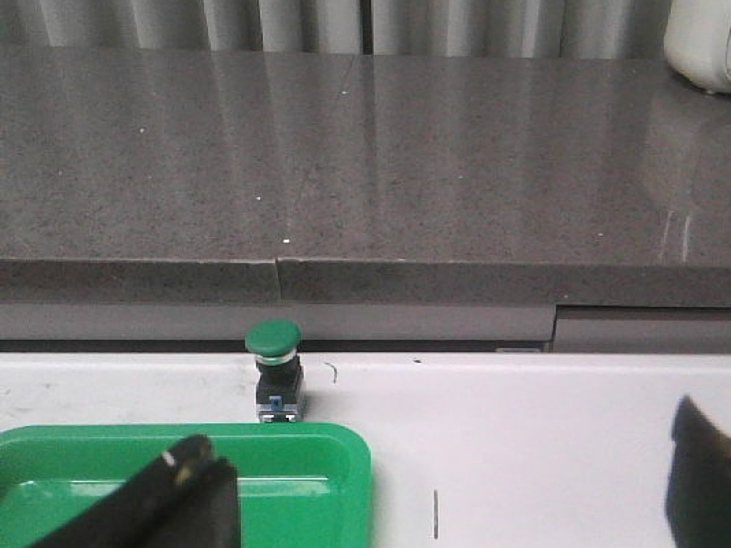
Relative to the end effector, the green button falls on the left.
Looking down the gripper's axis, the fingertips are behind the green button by 326 mm.
